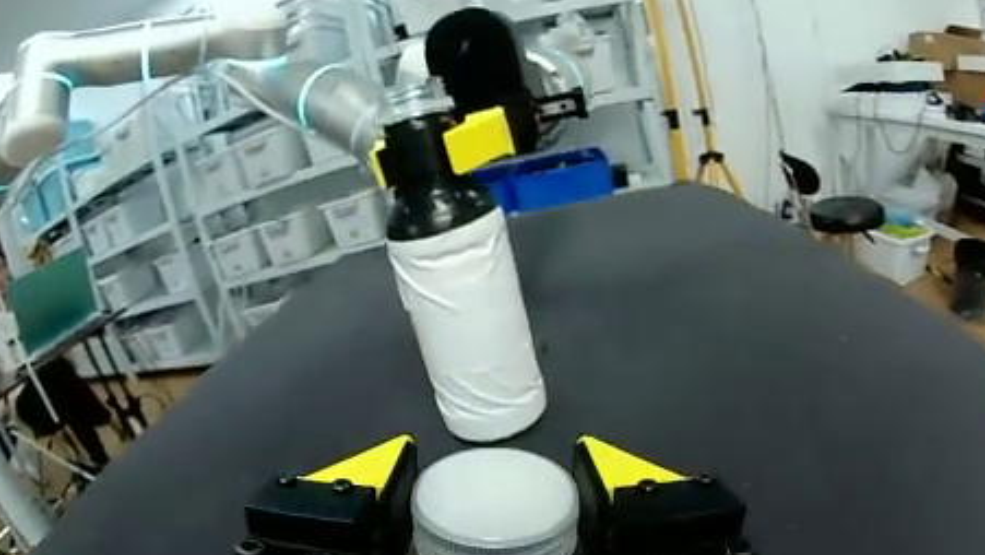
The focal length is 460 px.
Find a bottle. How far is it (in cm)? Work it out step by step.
Location: (448, 226)
Opposite edges: (396, 281), (509, 248)
Apparent size = sqrt((509 - 396)^2 + (281 - 248)^2) = 118 px
Physical size: about 5.9 cm
Depth = focal length * physical size / apparent size = 460 * 5.9 / 118 = 23.0 cm
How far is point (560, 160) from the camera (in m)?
1.968
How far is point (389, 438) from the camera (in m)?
0.273
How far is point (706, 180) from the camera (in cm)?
195.7
